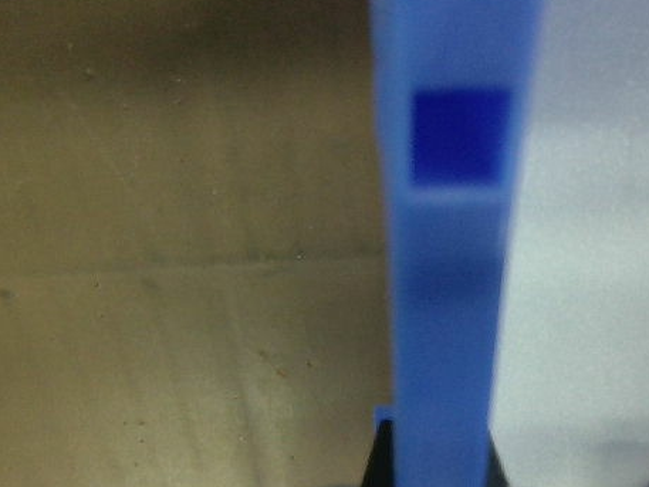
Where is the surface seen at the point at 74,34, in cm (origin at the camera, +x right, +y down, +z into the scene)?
(-8.0, -6.7, 21.7)

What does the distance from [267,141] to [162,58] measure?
0.139 ft

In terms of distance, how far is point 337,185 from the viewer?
234mm

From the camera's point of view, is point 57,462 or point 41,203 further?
point 57,462

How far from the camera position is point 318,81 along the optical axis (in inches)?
8.59

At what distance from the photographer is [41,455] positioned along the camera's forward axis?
11.62 inches

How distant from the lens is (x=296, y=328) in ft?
0.854

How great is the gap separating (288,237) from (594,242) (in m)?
0.111

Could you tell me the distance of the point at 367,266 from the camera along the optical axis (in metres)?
0.247

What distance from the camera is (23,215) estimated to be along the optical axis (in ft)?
0.805

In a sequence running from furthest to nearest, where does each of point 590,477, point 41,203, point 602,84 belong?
point 590,477, point 41,203, point 602,84

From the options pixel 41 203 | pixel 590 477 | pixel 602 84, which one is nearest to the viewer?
pixel 602 84

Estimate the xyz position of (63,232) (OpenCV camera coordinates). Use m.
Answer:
(-0.095, -0.004, 0.247)

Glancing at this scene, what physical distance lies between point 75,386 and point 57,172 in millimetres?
94

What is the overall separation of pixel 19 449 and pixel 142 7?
19.9 centimetres

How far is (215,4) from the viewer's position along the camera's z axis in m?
0.209

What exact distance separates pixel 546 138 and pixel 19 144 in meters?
0.180

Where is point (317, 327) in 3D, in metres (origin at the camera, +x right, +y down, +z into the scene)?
(-0.003, 0.033, 0.260)

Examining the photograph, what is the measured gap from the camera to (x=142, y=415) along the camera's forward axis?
0.928 feet

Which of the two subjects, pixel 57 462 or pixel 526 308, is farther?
pixel 57 462

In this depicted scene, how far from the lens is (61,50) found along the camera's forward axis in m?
0.219

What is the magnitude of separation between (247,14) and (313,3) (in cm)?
2.1
